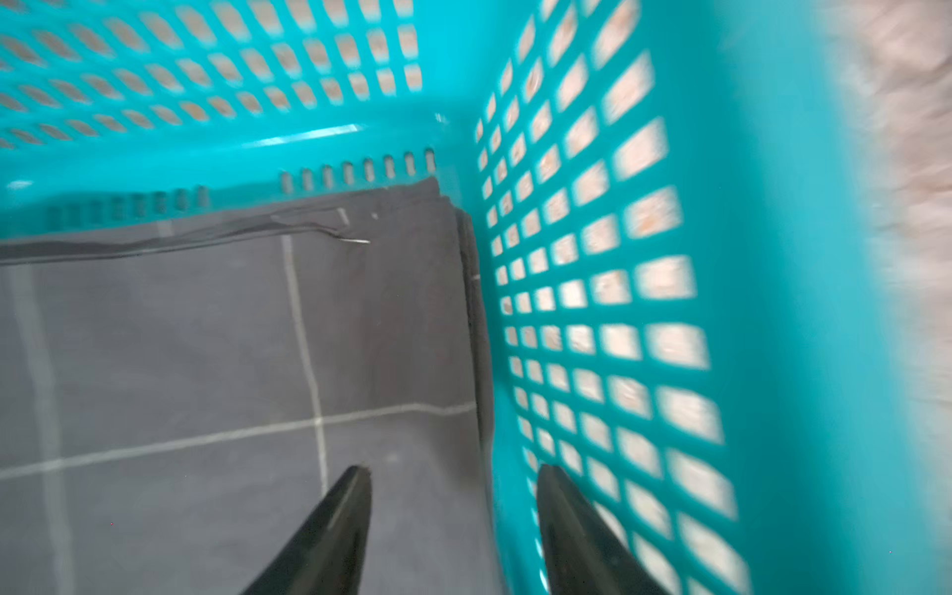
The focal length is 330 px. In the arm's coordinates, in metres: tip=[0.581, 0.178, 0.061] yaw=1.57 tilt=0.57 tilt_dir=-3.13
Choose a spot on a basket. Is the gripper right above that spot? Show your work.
Basket: at (629, 135)
Spot straight below the gripper: (465, 455)
Error right in the image ≈ 0.033 m
Error up in the image ≈ 0.078 m
Image right, in the arm's axes = (cos(yaw), sin(yaw)) = (cos(1.57), sin(1.57)) = (0.001, 1.000)
Image up, in the arm's axes = (-sin(yaw), cos(yaw)) = (-1.000, 0.001)
Move = error right × image right + error up × image up = 0.033 × (0.001, 1.000) + 0.078 × (-1.000, 0.001) = (-0.078, 0.033) m
Goal = tip + move = (0.581, 0.178) + (-0.078, 0.033) = (0.503, 0.211) m
Length of the move = √((-0.078)² + 0.033²) = 0.085 m
Lined up (within 0.02 m)? 0.085 ≥ 0.02, so no
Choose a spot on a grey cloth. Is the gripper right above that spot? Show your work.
Grey cloth: at (166, 453)
Spot straight below the gripper: (465, 455)
Error right in the image ≈ -0.106 m
Error up in the image ≈ -0.001 m
Image right, in the arm's axes = (cos(yaw), sin(yaw)) = (cos(1.57), sin(1.57)) = (0.001, 1.000)
Image up, in the arm's axes = (-sin(yaw), cos(yaw)) = (-1.000, 0.001)
Move = error right × image right + error up × image up = -0.106 × (0.001, 1.000) + (-0.001) × (-1.000, 0.001) = (0.001, -0.106) m
Goal = tip + move = (0.581, 0.178) + (0.001, -0.106) = (0.582, 0.072) m
Length of the move = √(0.001² + (-0.106)²) = 0.106 m
Lined up (within 0.02 m)? 0.106 ≥ 0.02, so no
